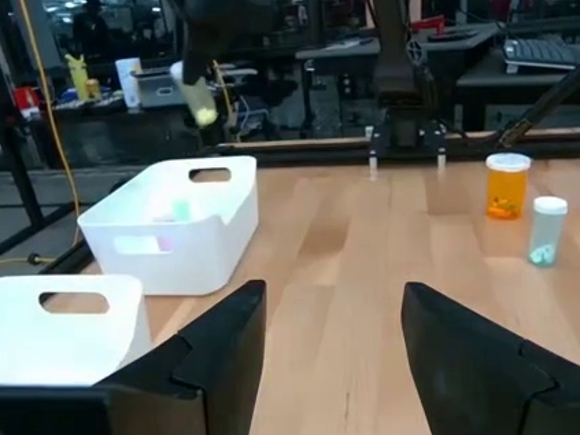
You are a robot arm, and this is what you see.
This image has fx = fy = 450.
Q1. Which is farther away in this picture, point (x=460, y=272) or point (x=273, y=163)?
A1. Point (x=273, y=163) is more distant.

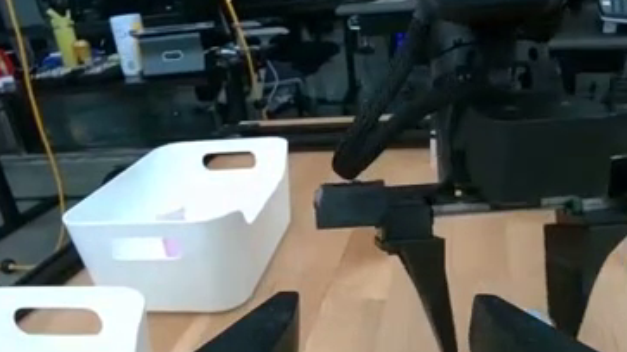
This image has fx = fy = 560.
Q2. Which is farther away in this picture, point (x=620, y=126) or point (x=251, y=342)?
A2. Point (x=620, y=126) is more distant.

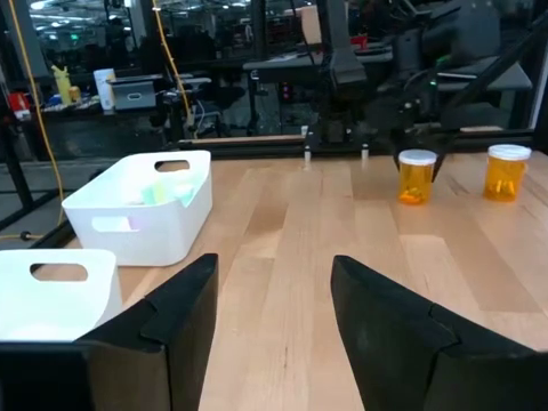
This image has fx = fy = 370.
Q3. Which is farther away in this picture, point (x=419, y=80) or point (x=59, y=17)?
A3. Point (x=59, y=17) is more distant.

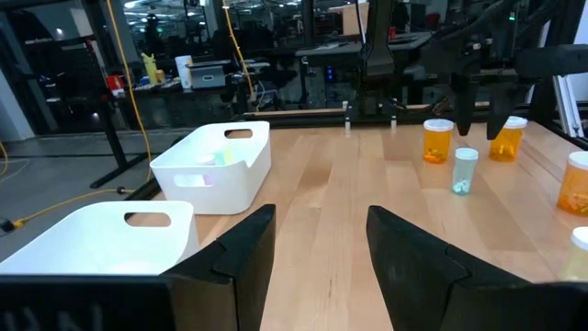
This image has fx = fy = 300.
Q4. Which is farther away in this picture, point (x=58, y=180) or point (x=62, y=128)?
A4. Point (x=62, y=128) is more distant.

